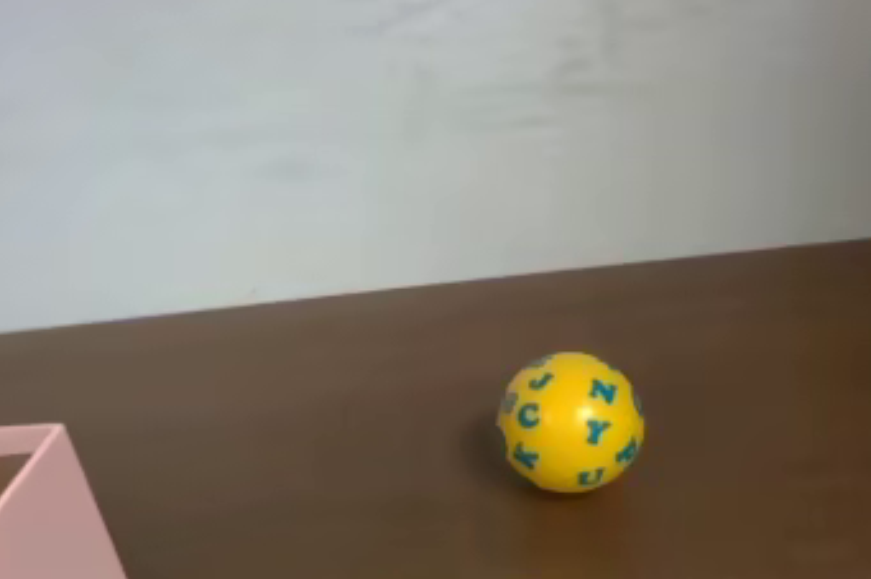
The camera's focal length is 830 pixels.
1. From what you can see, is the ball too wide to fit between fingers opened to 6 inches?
nope
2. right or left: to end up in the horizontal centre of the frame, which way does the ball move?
left
